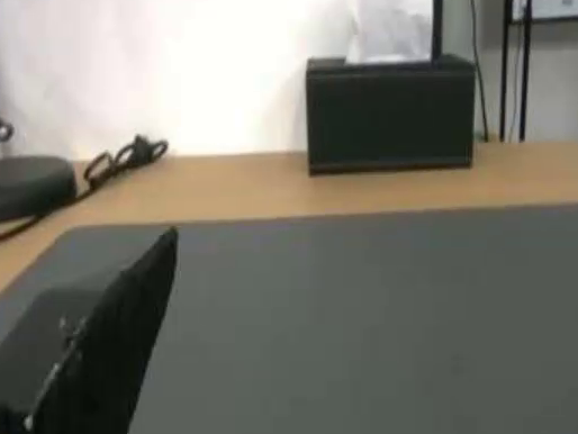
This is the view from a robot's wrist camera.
**Question:** How far is point (341,382) from where the picture was taken?
Options: 128 cm | 64 cm | 16 cm | 32 cm
**Answer:** 32 cm

**Question:** Is the mat located at (387,363) more distant from the camera than 69 cm?
Options: Yes | No
**Answer:** No

**Question:** Figure out whether point (321,282) or point (508,59) is nearer the camera.
Options: point (321,282) | point (508,59)
**Answer:** point (321,282)

**Question:** What's the as-the-crow-flies distance from the mat located at (387,363) to point (508,59)?
Options: 277 cm | 165 cm
**Answer:** 277 cm

**Question:** how much further is point (403,179) than point (308,250) from the cam
Options: 30 cm | 17 cm | 53 cm
**Answer:** 17 cm

**Question:** What's the 3D distance point (321,282) to point (568,179)?
Options: 22 cm | 36 cm
**Answer:** 36 cm

**Question:** Which object lies further away from the lens, point (32,65) or point (568,179)?
Options: point (568,179) | point (32,65)
**Answer:** point (32,65)

**Question:** need distance point (403,179) to point (32,65)
Options: 53 cm | 26 cm | 13 cm | 6 cm
**Answer:** 53 cm

